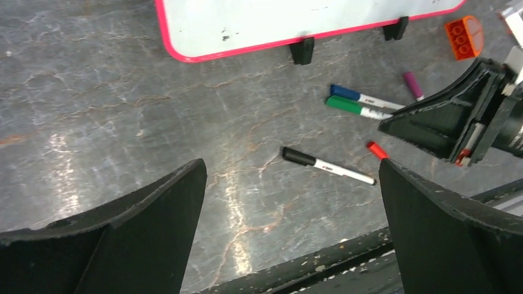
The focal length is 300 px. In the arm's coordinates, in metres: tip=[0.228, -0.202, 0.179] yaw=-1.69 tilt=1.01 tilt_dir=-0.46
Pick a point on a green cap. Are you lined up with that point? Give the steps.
Green cap: at (337, 102)
Where the gripper would land, going straight down: (213, 155)
Offset right in the picture ≈ 0.143 m
Offset up in the picture ≈ 0.061 m
Picture right, in the arm's axes = (cos(yaw), sin(yaw)) = (cos(-1.69), sin(-1.69)) = (-0.119, -0.993)
Picture up, in the arm's axes = (-sin(yaw), cos(yaw)) = (0.993, -0.119)
Move = offset right · picture right + offset up · picture up = 0.143 · (-0.119, -0.993) + 0.061 · (0.993, -0.119) = (0.044, -0.149) m
New position = tip + move = (0.228, -0.202) + (0.044, -0.149) = (0.272, -0.351) m
Distance to move = √(0.044² + (-0.149)²) = 0.155 m
Lined up (within 0.02 m)? 0.155 ≥ 0.02, so no
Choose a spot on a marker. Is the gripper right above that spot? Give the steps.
Marker: at (293, 155)
Where the gripper would land, going straight down: (213, 155)
Offset right in the picture ≈ 0.085 m
Offset up in the picture ≈ -0.001 m
Picture right, in the arm's axes = (cos(yaw), sin(yaw)) = (cos(-1.69), sin(-1.69)) = (-0.119, -0.993)
Picture up, in the arm's axes = (-sin(yaw), cos(yaw)) = (0.993, -0.119)
Move = offset right · picture right + offset up · picture up = 0.085 · (-0.119, -0.993) + (-0.001) · (0.993, -0.119) = (-0.011, -0.084) m
New position = tip + move = (0.228, -0.202) + (-0.011, -0.084) = (0.217, -0.286) m
Distance to move = √((-0.011)² + (-0.084)²) = 0.085 m
Lined up (within 0.02 m)? 0.085 ≥ 0.02, so no
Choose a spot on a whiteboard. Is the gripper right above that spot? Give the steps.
Whiteboard: at (236, 8)
Where the gripper would land, going straight down: (213, 155)
Offset right in the picture ≈ 0.004 m
Offset up in the picture ≈ 0.127 m
Picture right, in the arm's axes = (cos(yaw), sin(yaw)) = (cos(-1.69), sin(-1.69)) = (-0.119, -0.993)
Picture up, in the arm's axes = (-sin(yaw), cos(yaw)) = (0.993, -0.119)
Move = offset right · picture right + offset up · picture up = 0.004 · (-0.119, -0.993) + 0.127 · (0.993, -0.119) = (0.126, -0.019) m
New position = tip + move = (0.228, -0.202) + (0.126, -0.019) = (0.354, -0.221) m
Distance to move = √(0.126² + (-0.019)²) = 0.127 m
Lined up (within 0.02 m)? 0.127 ≥ 0.02, so no
